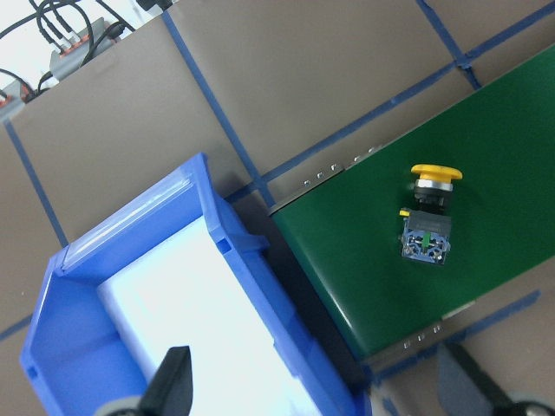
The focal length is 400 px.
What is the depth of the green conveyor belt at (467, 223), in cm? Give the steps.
True size ≈ 14.6 cm
Edges: (412, 131), (503, 282)
Size in pixels = sqrt((503 - 412)^2 + (282 - 131)^2) = 176 px
Distance from the camera = focal length * true size / size in pixels = 400 * 14.6 / 176 = 33.2 cm
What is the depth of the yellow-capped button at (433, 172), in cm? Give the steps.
True size ≈ 4.1 cm
Edges: (411, 169), (462, 177)
Size in pixels = sqrt((462 - 411)^2 + (177 - 169)^2) = 52 px
Distance from the camera = focal length * true size / size in pixels = 400 * 4.1 / 52 = 31.5 cm
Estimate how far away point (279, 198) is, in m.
0.435
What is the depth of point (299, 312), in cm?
41.5
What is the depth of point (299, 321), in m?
0.390
